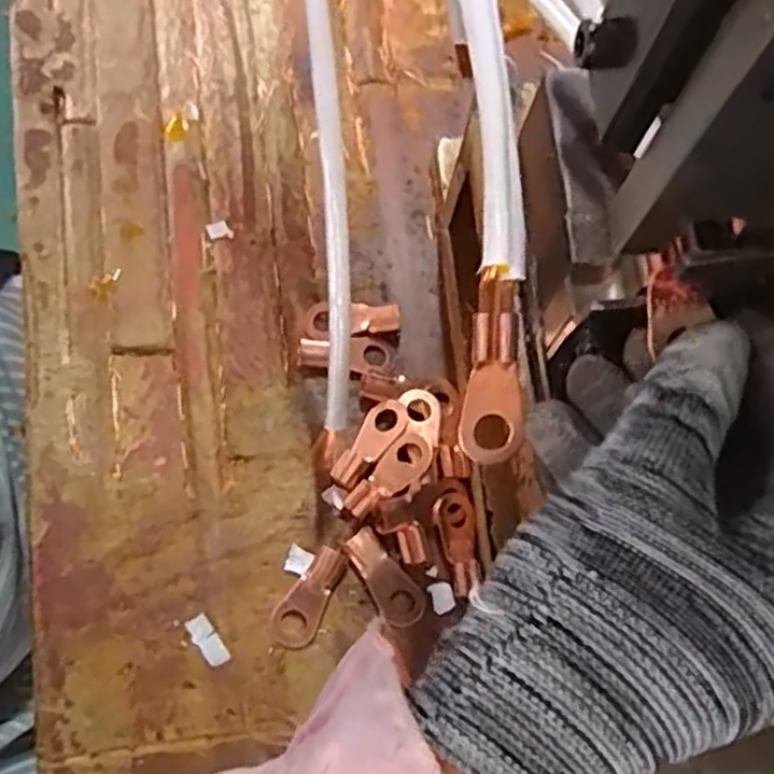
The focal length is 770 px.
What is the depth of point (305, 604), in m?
0.304
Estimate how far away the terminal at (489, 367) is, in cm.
21.6
